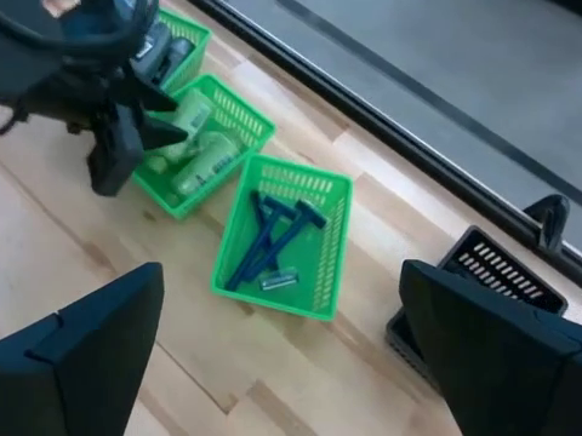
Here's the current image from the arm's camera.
Is it the spot at (416, 292) or the spot at (204, 330) that's farther from the camera? Answer: The farther one is the spot at (204, 330).
What's the camera depth reading for the spot at (228, 391)? Answer: Around 0.354 m.
Please compute the straight-line distance between the spot at (97, 139) and the spot at (80, 122). Answer: About 0.032 m.
Hey, which is nearer the camera, the spot at (93, 363) or the spot at (541, 162)? Answer: the spot at (93, 363)
Depth estimate for the spot at (80, 122), please. Answer: Estimated at 0.304 m.
